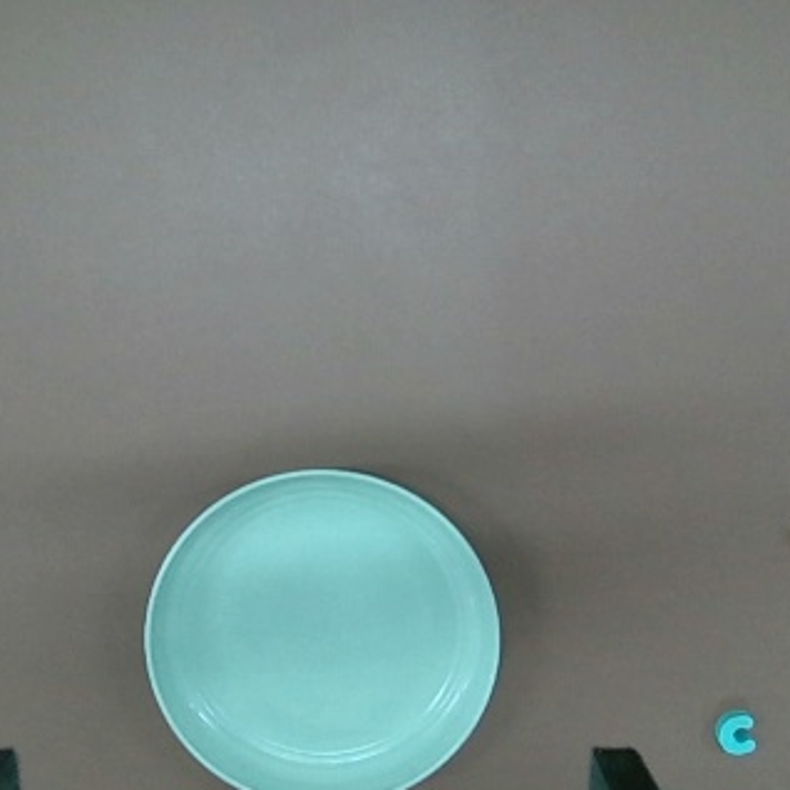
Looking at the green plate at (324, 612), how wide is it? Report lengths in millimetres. 196 mm.
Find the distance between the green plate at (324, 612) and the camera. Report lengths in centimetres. 55.5 cm.
